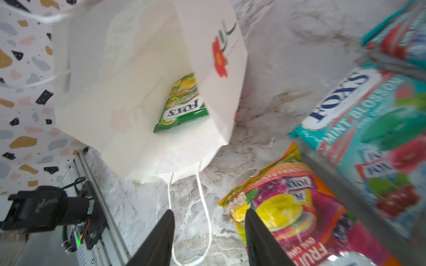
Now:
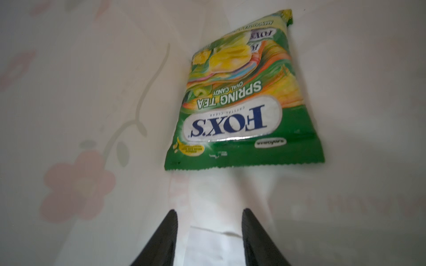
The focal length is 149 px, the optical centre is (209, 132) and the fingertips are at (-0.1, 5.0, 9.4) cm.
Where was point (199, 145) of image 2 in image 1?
[171, 120]
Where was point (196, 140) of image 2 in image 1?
[170, 118]
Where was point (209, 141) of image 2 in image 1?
[175, 117]
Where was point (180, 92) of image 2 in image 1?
[164, 99]
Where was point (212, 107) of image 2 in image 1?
[179, 104]
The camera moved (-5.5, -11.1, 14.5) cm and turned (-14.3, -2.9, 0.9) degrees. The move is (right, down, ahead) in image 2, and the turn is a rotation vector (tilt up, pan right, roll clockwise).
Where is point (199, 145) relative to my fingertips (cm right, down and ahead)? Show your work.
Match in image 1: (171, 120)
Lens distortion: small
Without the rotation = (171, 120) rotated by (14.3, 2.9, -0.9) degrees = (177, 82)
Disparity in y = 82 - 145 = -63 px
Pixels from centre = 82 - 132 = -50 px
Depth = (focal length · move down - pixels from centre · move ahead) / disparity = (149 · (-11.1) - (-50) · 14.5) / (-63) = (-1653.9 - (-725)) / (-63) = -928.9 / (-63) = 14.7 cm
Right of the camera = (x - centre x) · depth / focal length = (199 - 209) · 14.7 / 149 = -1.0 cm
Down from the camera = (y - centre y) · depth / focal length = (145 - 132) · 14.7 / 149 = 1.3 cm
From the fingertips = (right, down, depth) - fingertips = (-1.0, 1.3, 14.7) - (-0.1, 5.0, 9.4) = (-0.9, -3.7, 5.3) cm
Between the fingers? no
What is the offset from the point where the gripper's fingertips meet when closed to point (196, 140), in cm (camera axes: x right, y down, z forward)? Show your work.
Match in image 1: (170, 118)
Lens distortion: small
Without the rotation = (170, 118) rotated by (14.3, 2.9, -0.9) degrees = (176, 80)
Disparity in y = 80 - 140 = -60 px
Pixels from centre = 80 - 132 = -52 px
Depth = (focal length · move down - pixels from centre · move ahead) / disparity = (149 · (-11.1) - (-52) · 14.5) / (-60) = (-1653.9 - (-754)) / (-60) = -899.9 / (-60) = 15.0 cm
Right of the camera = (x - centre x) · depth / focal length = (196 - 209) · 15.0 / 149 = -1.3 cm
Down from the camera = (y - centre y) · depth / focal length = (140 - 132) · 15.0 / 149 = 0.8 cm
From the fingertips = (right, down, depth) - fingertips = (-1.3, 0.8, 15.0) - (-0.1, 5.0, 9.4) = (-1.2, -4.2, 5.6) cm
Between the fingers? no
